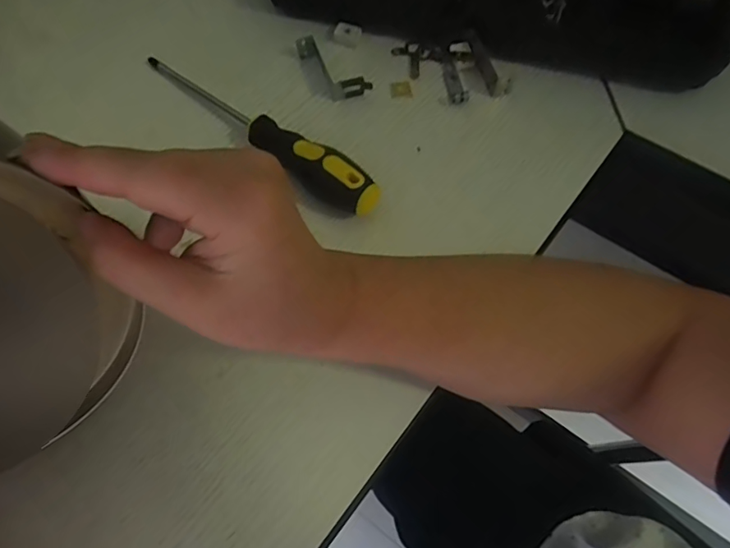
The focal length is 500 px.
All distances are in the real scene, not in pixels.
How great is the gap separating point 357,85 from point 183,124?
0.436ft

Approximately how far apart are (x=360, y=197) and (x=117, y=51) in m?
0.260

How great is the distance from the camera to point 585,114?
36.8 cm

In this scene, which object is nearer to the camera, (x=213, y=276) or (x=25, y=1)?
(x=213, y=276)

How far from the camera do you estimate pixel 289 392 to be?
0.274 metres

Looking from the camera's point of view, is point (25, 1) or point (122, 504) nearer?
point (122, 504)

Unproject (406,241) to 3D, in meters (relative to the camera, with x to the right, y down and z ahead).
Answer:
(0.026, -0.020, 0.332)

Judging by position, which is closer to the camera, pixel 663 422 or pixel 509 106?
pixel 663 422

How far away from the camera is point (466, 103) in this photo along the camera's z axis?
1.222ft

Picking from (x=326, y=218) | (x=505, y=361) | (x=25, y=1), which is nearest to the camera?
(x=505, y=361)

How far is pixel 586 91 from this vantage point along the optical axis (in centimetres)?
37.8

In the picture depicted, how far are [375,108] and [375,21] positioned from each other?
0.084 m

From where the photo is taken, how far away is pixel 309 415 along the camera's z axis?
10.67 inches

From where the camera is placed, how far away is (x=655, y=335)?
256mm

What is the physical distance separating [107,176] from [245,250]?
0.049 m

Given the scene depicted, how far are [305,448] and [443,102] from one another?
26.0cm

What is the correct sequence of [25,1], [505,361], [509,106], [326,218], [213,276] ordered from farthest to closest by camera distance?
[25,1] → [509,106] → [326,218] → [505,361] → [213,276]

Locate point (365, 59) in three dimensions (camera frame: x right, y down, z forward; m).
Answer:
(-0.001, -0.165, 0.398)

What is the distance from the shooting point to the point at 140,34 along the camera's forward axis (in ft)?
1.386

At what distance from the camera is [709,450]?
243mm

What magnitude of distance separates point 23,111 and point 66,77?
0.141 feet

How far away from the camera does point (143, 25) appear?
42.9cm

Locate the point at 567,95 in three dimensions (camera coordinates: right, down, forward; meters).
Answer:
(0.145, -0.127, 0.374)
